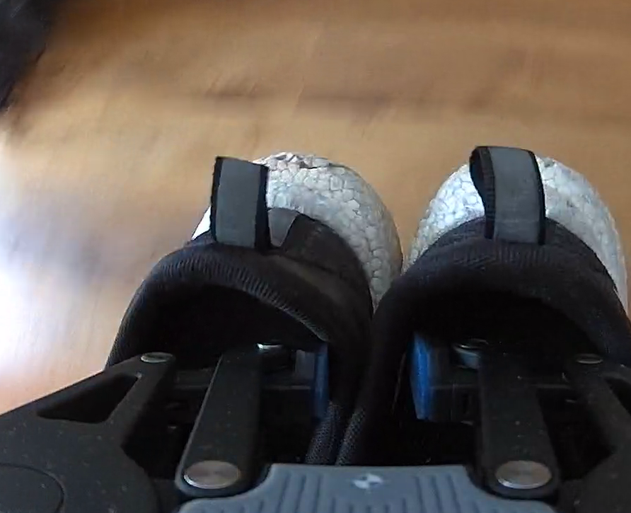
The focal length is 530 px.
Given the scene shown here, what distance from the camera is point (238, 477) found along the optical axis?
6.4 centimetres

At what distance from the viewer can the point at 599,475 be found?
5.6cm

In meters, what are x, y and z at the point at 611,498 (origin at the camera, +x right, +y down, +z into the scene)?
(0.035, 0.031, 0.052)

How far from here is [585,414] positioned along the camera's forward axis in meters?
0.073

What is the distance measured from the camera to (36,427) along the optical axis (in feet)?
0.229

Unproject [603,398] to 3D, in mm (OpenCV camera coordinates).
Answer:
(45, 23, 73)

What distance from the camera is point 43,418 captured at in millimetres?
72

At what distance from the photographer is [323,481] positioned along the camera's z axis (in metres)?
0.063

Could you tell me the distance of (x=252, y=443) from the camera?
7.2cm

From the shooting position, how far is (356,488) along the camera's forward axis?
6.1cm

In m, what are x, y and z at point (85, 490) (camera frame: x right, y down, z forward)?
(-0.030, 0.030, 0.058)

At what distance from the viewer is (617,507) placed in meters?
0.050

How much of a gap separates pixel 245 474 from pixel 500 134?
0.677 feet
